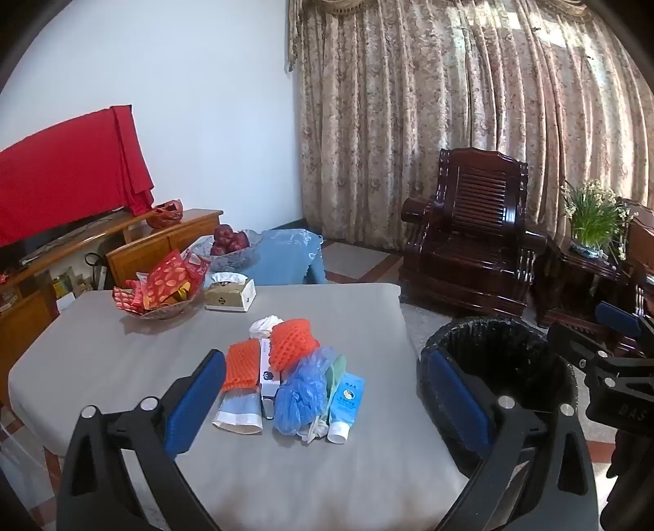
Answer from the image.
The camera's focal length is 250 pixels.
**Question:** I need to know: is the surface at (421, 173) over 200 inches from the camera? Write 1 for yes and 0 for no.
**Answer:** 0

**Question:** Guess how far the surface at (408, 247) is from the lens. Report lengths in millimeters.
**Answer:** 1371 millimeters

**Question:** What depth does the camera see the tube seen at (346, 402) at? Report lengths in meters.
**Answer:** 0.347 meters

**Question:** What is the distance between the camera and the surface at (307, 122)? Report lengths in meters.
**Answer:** 2.249 meters

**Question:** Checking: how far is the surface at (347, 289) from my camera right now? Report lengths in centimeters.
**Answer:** 68.1 centimeters

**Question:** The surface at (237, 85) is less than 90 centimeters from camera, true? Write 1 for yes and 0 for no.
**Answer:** 0

